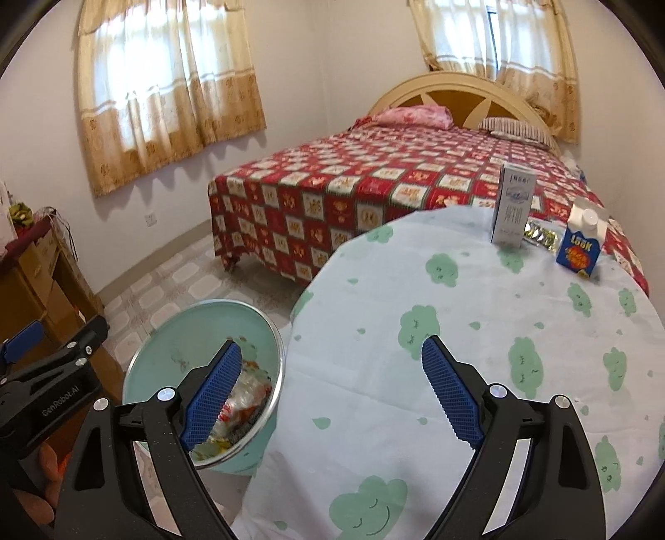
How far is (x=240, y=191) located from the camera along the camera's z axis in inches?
37.24

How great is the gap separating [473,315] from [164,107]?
2011 mm

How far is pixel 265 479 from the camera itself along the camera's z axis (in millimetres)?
154

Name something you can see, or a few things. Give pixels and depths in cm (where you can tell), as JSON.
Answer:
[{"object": "cartons", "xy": [580, 244]}, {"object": "cloud-print cloth", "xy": [477, 316], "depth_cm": 24.3}]

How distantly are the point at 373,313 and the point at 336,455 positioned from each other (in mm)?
150

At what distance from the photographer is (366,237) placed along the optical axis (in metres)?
0.38

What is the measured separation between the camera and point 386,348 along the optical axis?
22.8 centimetres

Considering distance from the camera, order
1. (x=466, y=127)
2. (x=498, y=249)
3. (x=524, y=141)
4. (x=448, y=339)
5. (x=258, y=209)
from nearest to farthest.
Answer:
(x=448, y=339)
(x=498, y=249)
(x=258, y=209)
(x=524, y=141)
(x=466, y=127)

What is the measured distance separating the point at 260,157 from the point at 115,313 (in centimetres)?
177.7

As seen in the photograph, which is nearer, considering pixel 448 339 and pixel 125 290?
pixel 448 339

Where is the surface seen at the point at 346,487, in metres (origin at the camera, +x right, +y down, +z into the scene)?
(0.011, 0.143, 0.126)

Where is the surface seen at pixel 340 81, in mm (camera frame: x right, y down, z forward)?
(127, -2083, 2234)

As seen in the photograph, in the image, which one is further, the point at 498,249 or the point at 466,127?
the point at 466,127

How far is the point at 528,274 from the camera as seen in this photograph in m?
0.28

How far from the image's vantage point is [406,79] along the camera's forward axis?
73.31 inches

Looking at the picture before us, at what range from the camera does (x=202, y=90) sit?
135.1 cm

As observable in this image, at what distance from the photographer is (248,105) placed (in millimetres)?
1757

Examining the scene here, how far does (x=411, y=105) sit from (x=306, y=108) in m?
1.09
